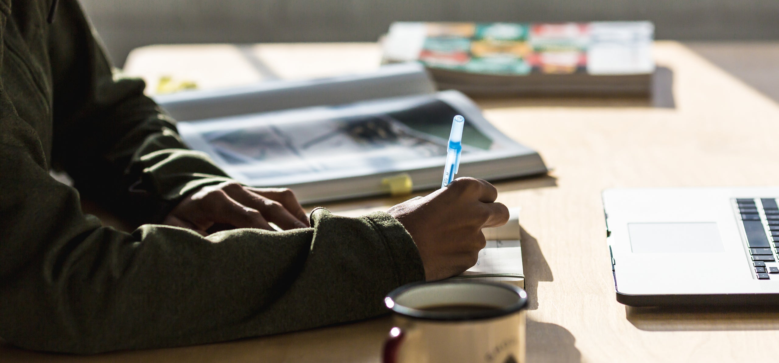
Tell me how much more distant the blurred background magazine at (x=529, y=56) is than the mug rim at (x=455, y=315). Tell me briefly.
About 76 cm further away.
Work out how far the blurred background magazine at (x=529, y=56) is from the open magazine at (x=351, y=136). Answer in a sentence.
They're about 34 cm apart.
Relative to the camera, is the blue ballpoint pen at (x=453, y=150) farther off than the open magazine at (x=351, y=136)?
no
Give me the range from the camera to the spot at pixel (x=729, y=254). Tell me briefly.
Close to 85 cm.
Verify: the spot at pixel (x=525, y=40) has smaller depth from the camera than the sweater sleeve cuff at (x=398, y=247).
no
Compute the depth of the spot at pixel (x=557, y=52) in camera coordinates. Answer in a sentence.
The camera is 140 cm from the spot at pixel (x=557, y=52).
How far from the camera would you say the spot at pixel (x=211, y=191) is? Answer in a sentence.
I'd say 94 cm.
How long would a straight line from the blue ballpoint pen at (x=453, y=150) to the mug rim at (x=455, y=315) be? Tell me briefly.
Estimated: 24 cm.
